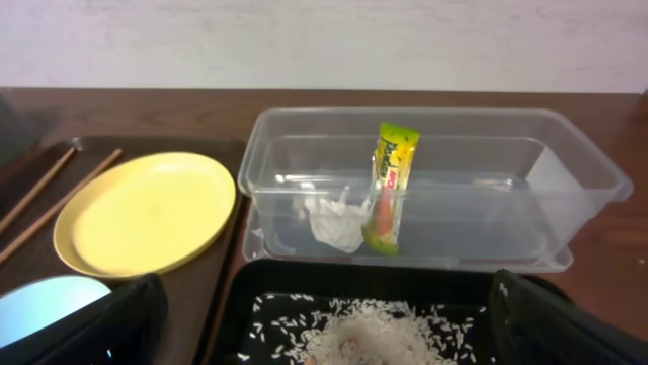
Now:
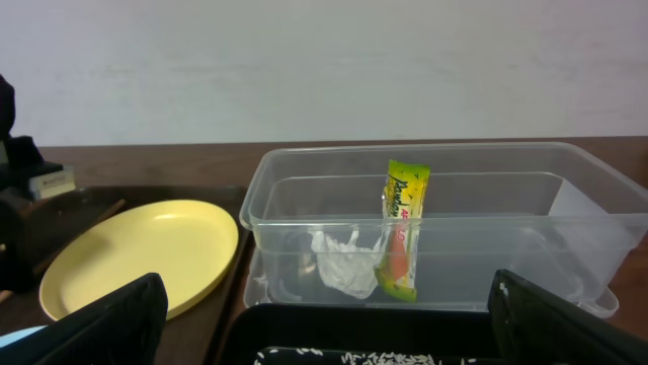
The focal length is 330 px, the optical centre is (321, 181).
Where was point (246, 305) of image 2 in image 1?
[245, 256]
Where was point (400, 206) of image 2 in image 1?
[389, 167]
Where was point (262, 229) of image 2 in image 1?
[260, 195]
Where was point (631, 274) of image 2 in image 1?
[590, 232]
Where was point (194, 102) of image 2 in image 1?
[184, 46]
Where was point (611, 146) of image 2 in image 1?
[600, 104]
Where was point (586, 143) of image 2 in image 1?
[577, 100]
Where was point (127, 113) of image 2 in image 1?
[113, 55]
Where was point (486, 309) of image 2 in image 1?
[459, 263]
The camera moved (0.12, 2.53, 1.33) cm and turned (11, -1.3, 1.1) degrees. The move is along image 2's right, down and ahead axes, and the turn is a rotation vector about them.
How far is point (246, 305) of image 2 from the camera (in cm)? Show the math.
Same point in image 1: (245, 256)
Lens distortion: small
With the camera's turn undone = (245, 256) rotated by (-11, 1.3, -1.1) degrees = (250, 327)
Shift in y = 327 - 305 = 22 px
Pixels from centre = 327 - 181 = 146 px
Depth = (focal length · move down - pixels from centre · move ahead) / shift = (330 · 2.53 - 146 · 1.33) / 22 = (834.9 - 194.18) / 22 = 640.72 / 22 = 29.1 cm
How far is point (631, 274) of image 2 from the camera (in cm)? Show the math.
Same point in image 1: (590, 232)
Lens distortion: small
With the camera's turn undone = (590, 232) rotated by (-11, 1.3, -1.1) degrees = (618, 296)
Shift in y = 296 - 274 = 22 px
Pixels from centre = 296 - 181 = 115 px
Depth = (focal length · move down - pixels from centre · move ahead) / shift = (330 · 2.53 - 115 · 1.33) / 22 = (834.9 - 152.95) / 22 = 681.95 / 22 = 31.0 cm
